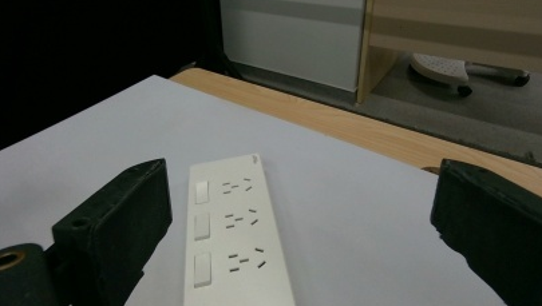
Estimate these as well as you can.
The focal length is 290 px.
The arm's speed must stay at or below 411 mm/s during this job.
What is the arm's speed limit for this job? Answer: The arm's speed limit is 411 mm/s.
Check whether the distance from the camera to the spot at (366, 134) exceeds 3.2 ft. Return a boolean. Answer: False
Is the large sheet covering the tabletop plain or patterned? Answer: Plain
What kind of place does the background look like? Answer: It looks like an office or lab, with a grey floor and part of a wheeled chair in view.
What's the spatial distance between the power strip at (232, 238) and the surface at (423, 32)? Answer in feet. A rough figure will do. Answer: 4
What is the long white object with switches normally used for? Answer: Supplying power to electrical devices
